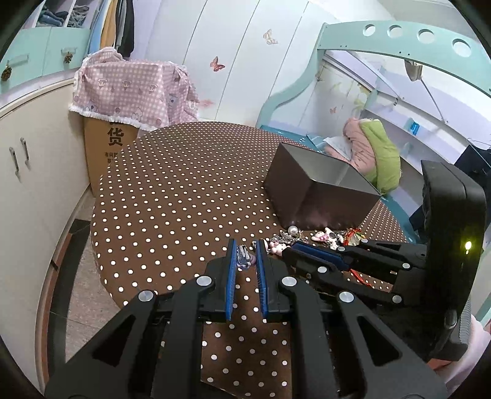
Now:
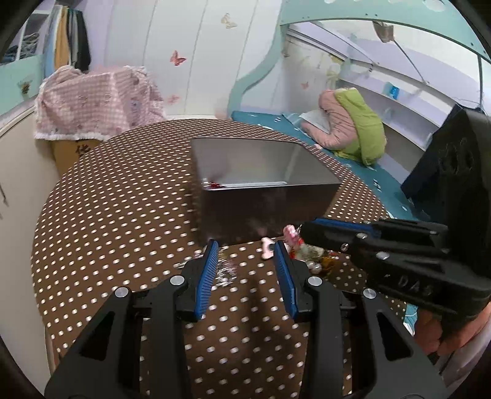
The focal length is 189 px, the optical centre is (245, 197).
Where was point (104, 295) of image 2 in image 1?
[202, 259]
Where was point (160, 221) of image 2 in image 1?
[246, 204]
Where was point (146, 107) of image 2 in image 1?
[182, 106]
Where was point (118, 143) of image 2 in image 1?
[182, 131]
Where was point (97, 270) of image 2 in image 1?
[190, 236]
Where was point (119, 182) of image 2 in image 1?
[197, 165]
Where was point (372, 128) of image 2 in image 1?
[390, 160]
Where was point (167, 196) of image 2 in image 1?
[245, 185]
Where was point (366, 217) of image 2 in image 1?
[388, 230]
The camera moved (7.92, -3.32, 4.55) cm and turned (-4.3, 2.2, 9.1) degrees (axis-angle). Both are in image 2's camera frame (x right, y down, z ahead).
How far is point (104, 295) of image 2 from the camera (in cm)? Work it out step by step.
Match in image 1: (202, 259)
Lens distortion: too large to triangulate
Estimated depth ≈ 10.4 cm
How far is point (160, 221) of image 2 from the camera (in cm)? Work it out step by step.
Match in image 1: (246, 204)
Lens distortion: too large to triangulate
Estimated depth ≈ 17.9 cm
